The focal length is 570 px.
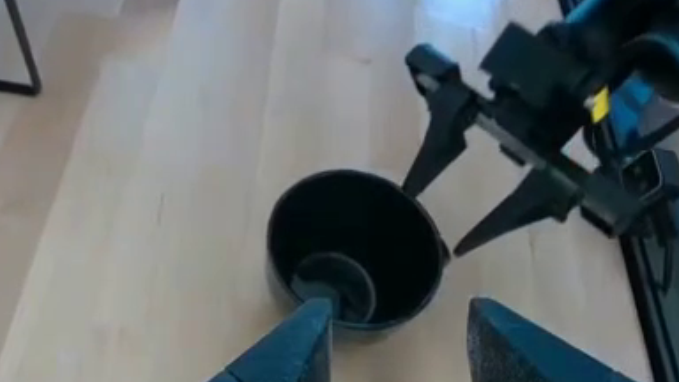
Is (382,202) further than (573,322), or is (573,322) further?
(573,322)

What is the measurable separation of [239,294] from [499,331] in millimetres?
337

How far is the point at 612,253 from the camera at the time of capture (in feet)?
1.661

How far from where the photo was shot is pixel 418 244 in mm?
377

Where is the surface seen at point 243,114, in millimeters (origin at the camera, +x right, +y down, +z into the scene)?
(-83, -66, 498)

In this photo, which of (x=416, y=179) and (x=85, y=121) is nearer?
(x=416, y=179)

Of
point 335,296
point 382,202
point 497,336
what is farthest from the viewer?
point 335,296

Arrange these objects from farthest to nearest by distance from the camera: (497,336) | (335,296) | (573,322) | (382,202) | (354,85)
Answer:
(354,85)
(573,322)
(335,296)
(382,202)
(497,336)

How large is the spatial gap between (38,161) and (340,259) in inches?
9.37

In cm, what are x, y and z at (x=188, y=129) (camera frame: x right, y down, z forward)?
(-12.5, -5.0, 47.6)

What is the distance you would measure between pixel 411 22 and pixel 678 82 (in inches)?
13.40

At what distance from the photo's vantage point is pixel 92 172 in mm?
436

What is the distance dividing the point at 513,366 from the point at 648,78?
1.037ft

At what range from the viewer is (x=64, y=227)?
1.333 ft

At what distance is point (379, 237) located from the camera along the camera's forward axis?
1.319 ft

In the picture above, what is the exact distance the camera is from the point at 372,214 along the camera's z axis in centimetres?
39.6

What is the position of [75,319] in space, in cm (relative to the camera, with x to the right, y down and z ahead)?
(-17.4, 8.4, 37.3)

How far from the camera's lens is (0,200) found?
1.335 ft

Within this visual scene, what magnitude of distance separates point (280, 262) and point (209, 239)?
0.077 metres

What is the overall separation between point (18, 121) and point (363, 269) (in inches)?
11.42

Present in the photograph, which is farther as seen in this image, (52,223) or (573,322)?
(573,322)

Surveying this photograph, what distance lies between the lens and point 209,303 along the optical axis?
0.399 m

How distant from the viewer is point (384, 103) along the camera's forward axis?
54.3 cm
